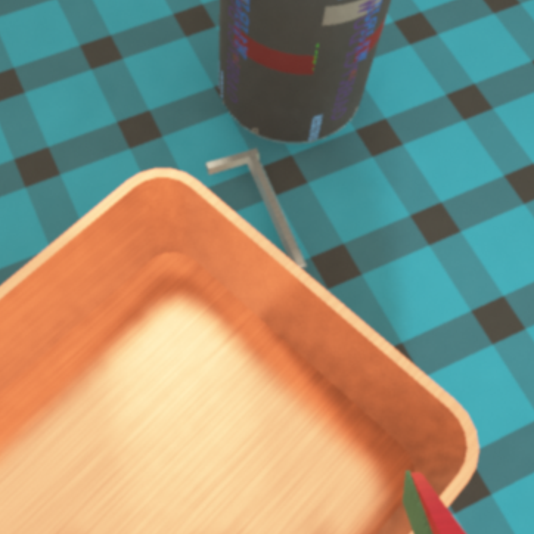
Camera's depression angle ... 65 deg
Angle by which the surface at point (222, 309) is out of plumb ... 90 deg
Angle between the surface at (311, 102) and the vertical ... 0 deg
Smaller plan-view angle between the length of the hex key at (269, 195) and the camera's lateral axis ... 69 deg
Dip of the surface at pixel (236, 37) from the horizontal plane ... 90 deg
